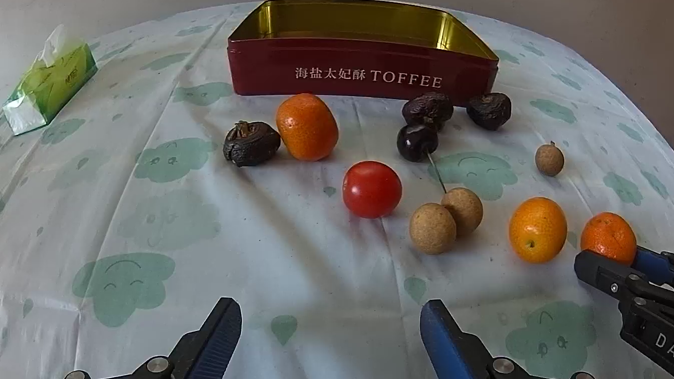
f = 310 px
Q1. Which lies at the greater depth: the cherry tomato near (371, 186) or the red toffee tin near (321, 46)?
A1. The red toffee tin.

Q2. The cherry tomato near (371, 186) width?
A2. 0.030m.

